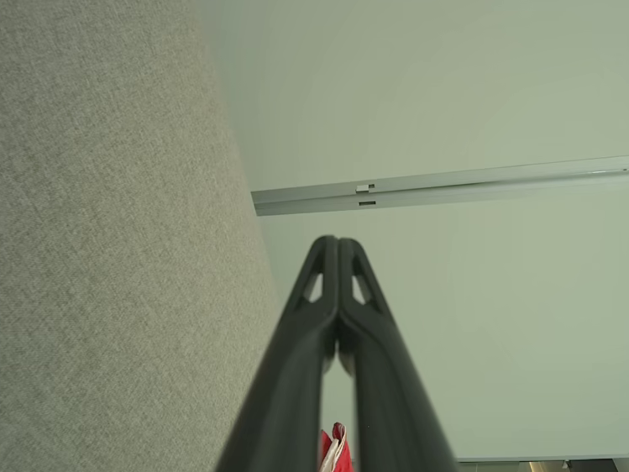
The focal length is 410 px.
> Is the separation between the point at (507, 142) and the camera under 50 inches?
yes
> What's the z-distance of the point at (157, 175) from the camera? Tell me briefly.
It's 9.5 inches away.
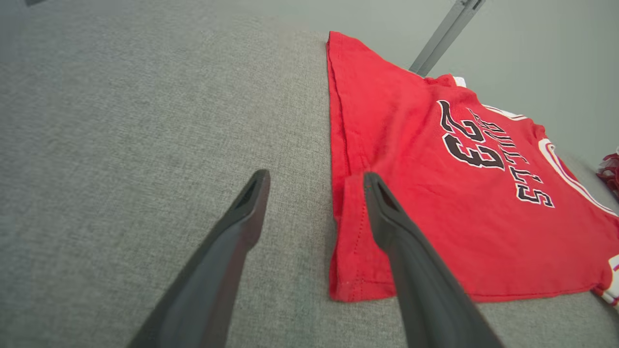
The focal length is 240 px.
> Is the separation between the point at (507, 283) and the camera under 3 inches?
no
> What's the z-distance of the point at (541, 298) from the camera? Tell me briefly.
It's 6.8 inches away.
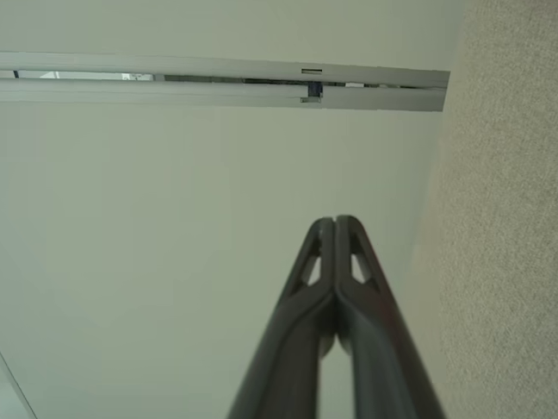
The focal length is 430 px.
> Is the separation between the point at (555, 357) and the camera under 3.1 inches?
no
> What's the z-distance of the point at (467, 173) from the camera? Tell me briefly.
It's 10.3 inches away.
